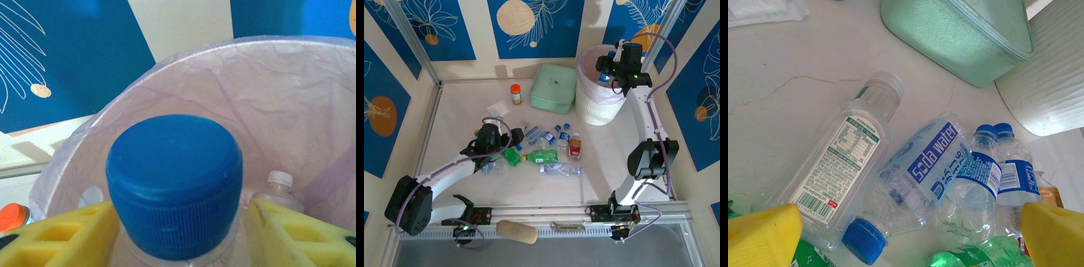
What's the z-distance of the blue-capped bottle at (174, 183) from the camera (inches)? Number only.
2.3
Sideways and up-down adjustment to point the claw at the blue-capped bottle at (174, 183) (inches)?
left: 0.1 and up: 1.3
